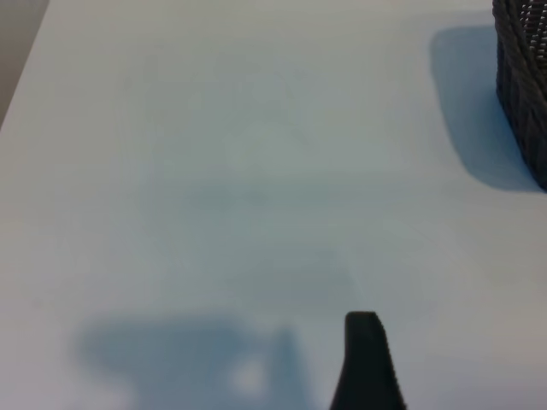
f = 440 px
Estimate how far from the lens the basket at <523, 85> is. A rough figure will do.
27 centimeters
Relative to the camera, is the spot at <54, 64> farther off than the spot at <232, 372>?
yes
Is the gap between the camera and the spot at <37, 290> smaller than 40 centimeters?
yes
